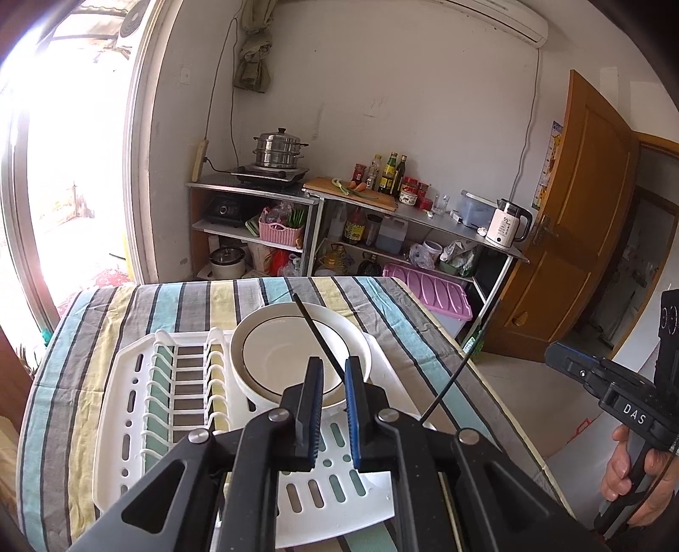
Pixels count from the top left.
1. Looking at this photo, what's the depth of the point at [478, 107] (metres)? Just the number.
1.084
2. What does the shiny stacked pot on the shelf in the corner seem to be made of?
Metal, probably stainless steel
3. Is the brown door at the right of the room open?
Yes, it's open.
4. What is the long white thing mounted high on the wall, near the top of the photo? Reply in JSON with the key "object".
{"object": "air conditioner"}
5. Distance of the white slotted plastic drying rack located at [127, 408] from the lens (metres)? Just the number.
0.218
